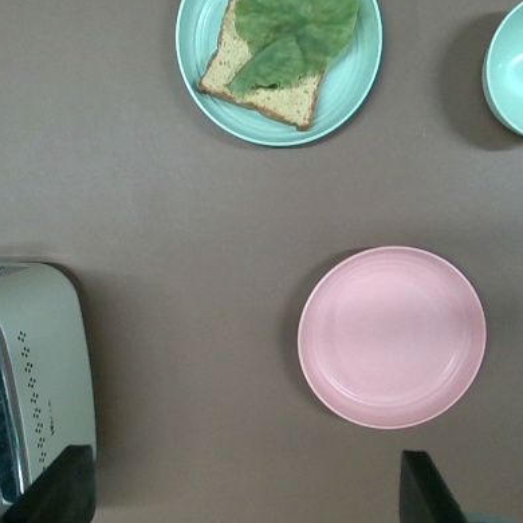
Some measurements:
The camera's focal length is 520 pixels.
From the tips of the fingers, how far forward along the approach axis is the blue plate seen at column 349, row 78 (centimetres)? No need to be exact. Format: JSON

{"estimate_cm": 37}

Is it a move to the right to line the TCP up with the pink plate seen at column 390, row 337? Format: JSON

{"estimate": true}

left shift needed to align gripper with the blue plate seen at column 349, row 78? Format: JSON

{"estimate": false}

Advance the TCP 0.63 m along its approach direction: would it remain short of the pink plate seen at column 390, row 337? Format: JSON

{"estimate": false}

